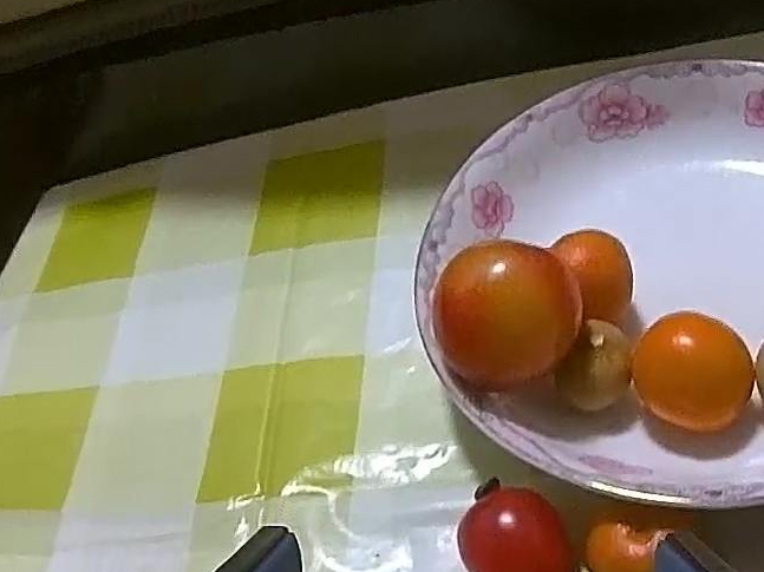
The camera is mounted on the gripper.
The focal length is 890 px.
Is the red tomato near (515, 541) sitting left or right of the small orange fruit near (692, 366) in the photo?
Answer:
left
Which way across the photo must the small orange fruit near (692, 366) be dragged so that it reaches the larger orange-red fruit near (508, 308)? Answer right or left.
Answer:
left
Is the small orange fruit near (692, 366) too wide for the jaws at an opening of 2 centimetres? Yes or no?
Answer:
Yes
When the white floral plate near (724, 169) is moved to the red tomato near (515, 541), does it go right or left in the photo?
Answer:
left
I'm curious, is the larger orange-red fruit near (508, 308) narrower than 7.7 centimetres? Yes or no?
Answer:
Yes
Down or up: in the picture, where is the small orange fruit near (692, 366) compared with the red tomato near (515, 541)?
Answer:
up
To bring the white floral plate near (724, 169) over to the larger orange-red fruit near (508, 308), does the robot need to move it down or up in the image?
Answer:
down
